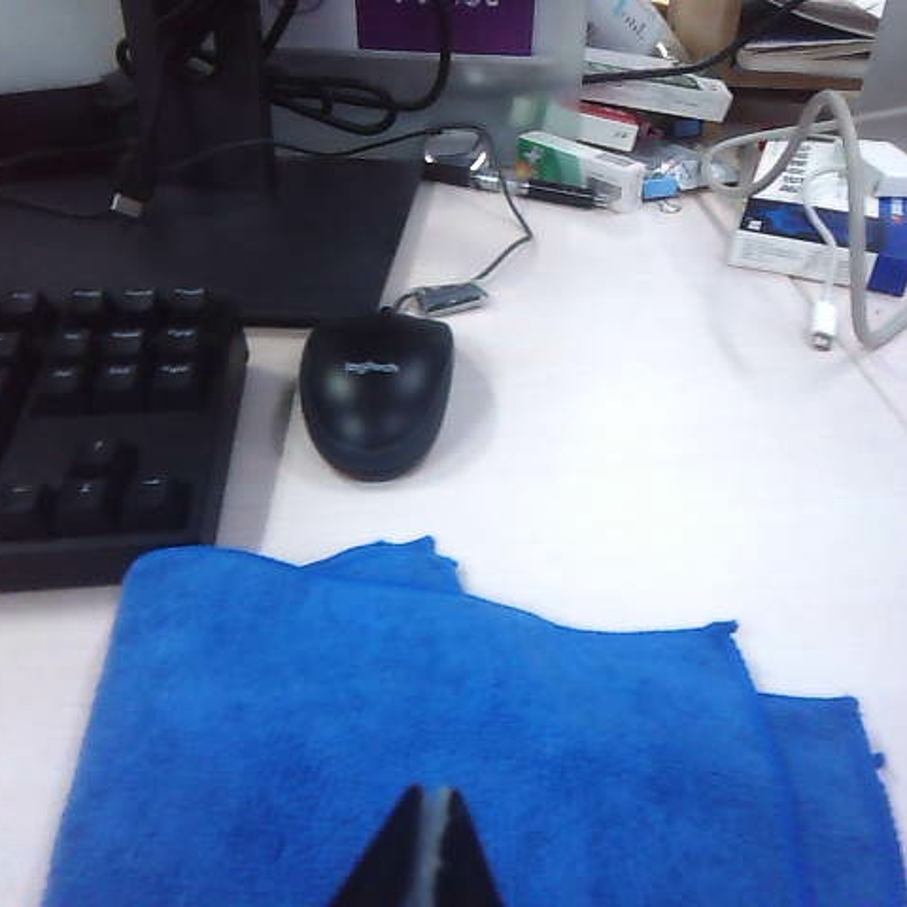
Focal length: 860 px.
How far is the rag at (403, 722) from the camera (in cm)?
22.6
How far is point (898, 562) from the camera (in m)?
0.31
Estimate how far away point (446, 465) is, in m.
0.34
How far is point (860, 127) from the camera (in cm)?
61.6
